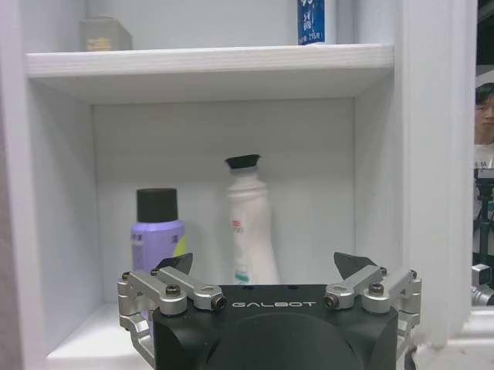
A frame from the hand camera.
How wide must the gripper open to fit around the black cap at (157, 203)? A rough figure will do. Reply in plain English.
A grasp on the black cap at (157, 203) requires a jaw opening of about 0.03 m.
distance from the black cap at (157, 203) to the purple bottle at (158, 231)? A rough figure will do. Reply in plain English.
The black cap at (157, 203) and the purple bottle at (158, 231) are 0.02 m apart.
